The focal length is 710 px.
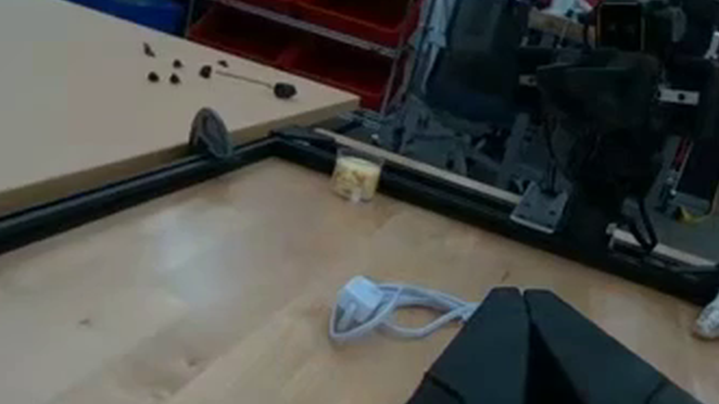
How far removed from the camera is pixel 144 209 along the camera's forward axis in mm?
606

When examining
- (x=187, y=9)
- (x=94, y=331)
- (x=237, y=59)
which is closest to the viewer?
(x=94, y=331)

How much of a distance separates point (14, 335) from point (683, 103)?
19.37 inches

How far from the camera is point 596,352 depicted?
78mm

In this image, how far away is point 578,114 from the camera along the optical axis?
56.4cm

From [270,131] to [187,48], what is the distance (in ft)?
1.448

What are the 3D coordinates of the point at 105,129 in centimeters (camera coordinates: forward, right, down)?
(75.5, -25.5, -7.4)

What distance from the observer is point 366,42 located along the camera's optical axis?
346.4cm

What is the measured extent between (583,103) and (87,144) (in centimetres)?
45.9

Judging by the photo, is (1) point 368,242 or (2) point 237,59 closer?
(1) point 368,242

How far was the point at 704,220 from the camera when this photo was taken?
3.424m

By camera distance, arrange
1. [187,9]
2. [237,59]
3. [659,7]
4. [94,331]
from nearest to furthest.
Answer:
[94,331] → [659,7] → [237,59] → [187,9]

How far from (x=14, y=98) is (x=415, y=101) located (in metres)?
2.992

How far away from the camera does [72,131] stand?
724 mm

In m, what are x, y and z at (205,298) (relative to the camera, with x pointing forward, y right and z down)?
(0.489, -0.101, 0.064)

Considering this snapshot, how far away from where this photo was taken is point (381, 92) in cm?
352.0

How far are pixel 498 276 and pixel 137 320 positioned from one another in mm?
326

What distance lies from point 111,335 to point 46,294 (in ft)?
0.185

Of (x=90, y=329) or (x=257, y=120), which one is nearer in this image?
(x=90, y=329)

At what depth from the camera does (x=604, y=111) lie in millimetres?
550

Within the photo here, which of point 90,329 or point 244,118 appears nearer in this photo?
point 90,329

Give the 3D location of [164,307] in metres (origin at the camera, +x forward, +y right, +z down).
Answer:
(0.469, -0.122, 0.067)

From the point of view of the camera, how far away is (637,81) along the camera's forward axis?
541 mm
